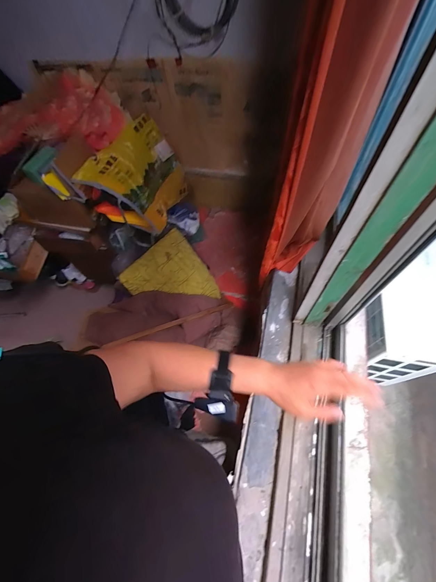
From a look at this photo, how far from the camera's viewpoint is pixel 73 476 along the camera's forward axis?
0.713 ft

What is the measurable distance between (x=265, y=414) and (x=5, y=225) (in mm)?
1695

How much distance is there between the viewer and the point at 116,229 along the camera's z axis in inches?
57.95

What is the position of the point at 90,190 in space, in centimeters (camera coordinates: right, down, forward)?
(-59.0, -46.1, 120.3)

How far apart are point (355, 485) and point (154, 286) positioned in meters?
1.17

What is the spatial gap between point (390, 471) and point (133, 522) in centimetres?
202.0

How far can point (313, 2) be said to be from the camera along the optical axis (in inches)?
18.81

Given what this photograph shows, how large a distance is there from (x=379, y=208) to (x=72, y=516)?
54.1 cm

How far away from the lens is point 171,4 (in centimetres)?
129.0

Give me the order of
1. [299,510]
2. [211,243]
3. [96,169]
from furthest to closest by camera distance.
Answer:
[211,243] > [96,169] > [299,510]

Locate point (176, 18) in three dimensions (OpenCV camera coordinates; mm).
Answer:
(-194, -1286, 1254)

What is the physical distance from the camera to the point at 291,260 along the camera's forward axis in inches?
42.18

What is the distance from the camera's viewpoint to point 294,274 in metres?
1.04

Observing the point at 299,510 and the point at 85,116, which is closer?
the point at 299,510

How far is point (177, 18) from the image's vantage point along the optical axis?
124.5 centimetres

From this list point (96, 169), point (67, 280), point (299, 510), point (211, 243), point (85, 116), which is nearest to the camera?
point (299, 510)

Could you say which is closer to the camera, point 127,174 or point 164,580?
point 164,580

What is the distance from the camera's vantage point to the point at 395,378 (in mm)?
1135

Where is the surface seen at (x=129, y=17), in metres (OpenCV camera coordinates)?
(-0.361, -1.116, 1.090)

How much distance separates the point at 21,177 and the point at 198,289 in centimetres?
101.9

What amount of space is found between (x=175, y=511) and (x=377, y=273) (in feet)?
1.96

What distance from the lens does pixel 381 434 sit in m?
1.66

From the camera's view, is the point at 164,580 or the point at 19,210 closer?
the point at 164,580
